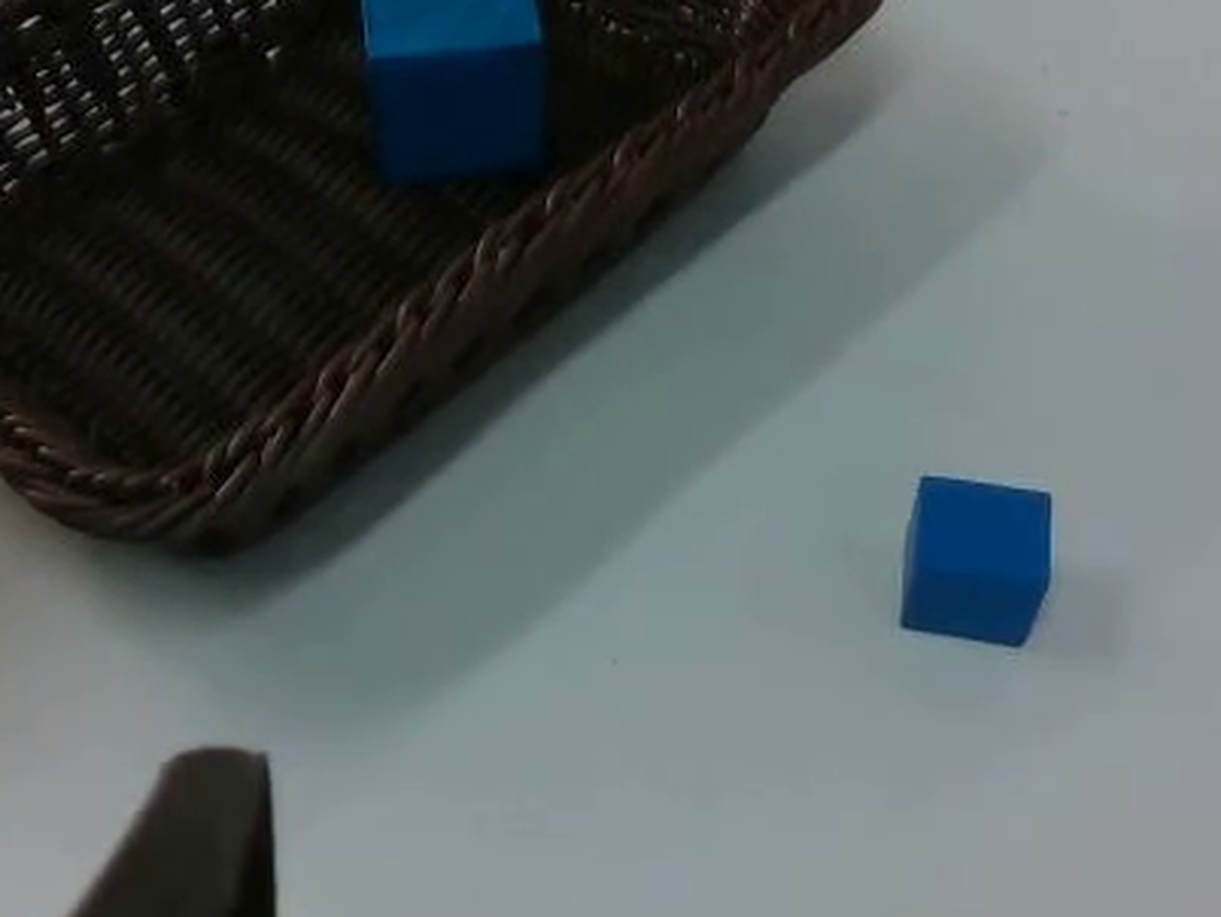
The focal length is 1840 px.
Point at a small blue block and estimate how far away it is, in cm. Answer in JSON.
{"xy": [976, 538], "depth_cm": 43.0}
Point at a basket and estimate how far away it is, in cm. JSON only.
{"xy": [98, 211], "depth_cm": 55.7}
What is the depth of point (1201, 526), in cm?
46.0
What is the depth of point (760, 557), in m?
0.464
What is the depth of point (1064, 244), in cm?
52.7
